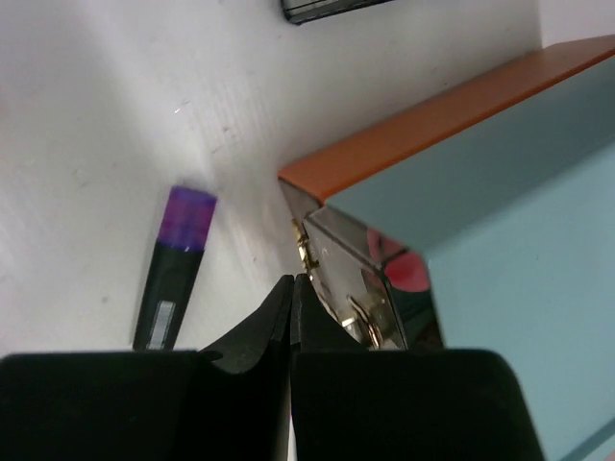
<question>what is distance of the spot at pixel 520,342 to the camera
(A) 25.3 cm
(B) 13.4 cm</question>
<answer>B</answer>
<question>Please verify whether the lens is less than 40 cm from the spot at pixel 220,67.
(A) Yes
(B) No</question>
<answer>A</answer>
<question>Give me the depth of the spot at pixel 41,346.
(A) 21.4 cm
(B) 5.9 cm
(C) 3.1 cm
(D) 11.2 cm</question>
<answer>A</answer>
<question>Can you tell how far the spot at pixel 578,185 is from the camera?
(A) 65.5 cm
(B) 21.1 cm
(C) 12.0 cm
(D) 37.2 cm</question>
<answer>C</answer>
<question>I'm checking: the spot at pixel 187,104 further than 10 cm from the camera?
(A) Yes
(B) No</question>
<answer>A</answer>
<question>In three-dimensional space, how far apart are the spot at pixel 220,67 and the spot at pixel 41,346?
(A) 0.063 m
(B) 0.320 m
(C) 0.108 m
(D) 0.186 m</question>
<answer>D</answer>
